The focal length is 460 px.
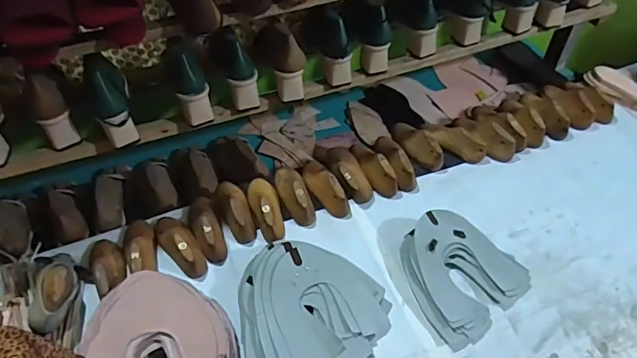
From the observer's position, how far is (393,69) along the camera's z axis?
37.23 inches

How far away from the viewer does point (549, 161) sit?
0.905 meters

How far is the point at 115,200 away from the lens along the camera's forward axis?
0.926 meters

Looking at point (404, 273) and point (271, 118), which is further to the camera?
point (271, 118)

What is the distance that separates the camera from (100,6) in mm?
621

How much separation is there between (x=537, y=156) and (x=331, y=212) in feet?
1.434

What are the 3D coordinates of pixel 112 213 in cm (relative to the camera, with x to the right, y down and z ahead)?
(-41.2, 6.9, 90.3)

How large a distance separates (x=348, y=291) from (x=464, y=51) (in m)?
0.609

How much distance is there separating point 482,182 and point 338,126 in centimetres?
43.6

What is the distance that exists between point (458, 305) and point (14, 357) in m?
0.609

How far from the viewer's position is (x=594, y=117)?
942 mm

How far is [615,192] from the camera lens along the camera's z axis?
33.68 inches

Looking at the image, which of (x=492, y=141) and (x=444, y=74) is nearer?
(x=492, y=141)

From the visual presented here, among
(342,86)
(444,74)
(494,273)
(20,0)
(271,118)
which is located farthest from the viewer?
(444,74)

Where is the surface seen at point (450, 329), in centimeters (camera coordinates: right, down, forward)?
(19.1, 21.9, 66.4)

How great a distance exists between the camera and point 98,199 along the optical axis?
89.0 cm

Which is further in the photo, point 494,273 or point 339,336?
point 494,273

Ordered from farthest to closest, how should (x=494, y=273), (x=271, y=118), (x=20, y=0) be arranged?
(x=271, y=118)
(x=494, y=273)
(x=20, y=0)

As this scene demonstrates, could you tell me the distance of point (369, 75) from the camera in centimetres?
93.3

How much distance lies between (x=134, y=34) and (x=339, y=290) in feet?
1.599

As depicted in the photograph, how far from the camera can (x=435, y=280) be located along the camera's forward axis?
0.699m

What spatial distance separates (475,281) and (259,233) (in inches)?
14.26

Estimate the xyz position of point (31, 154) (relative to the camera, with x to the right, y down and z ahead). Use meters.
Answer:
(-0.501, -0.042, 0.789)
